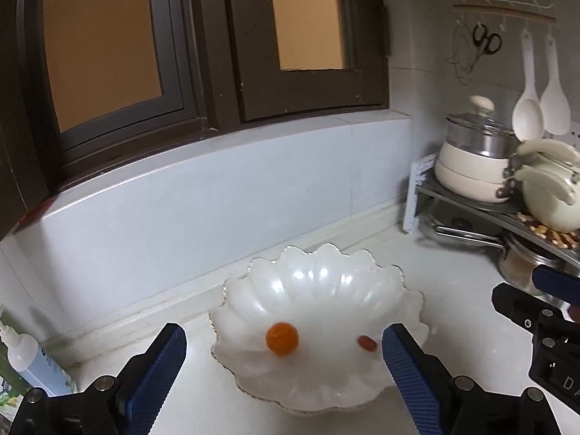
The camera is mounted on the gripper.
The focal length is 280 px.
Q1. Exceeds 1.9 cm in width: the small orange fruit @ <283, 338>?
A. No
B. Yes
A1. B. Yes

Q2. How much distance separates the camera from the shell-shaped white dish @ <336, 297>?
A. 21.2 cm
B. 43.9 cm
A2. B. 43.9 cm

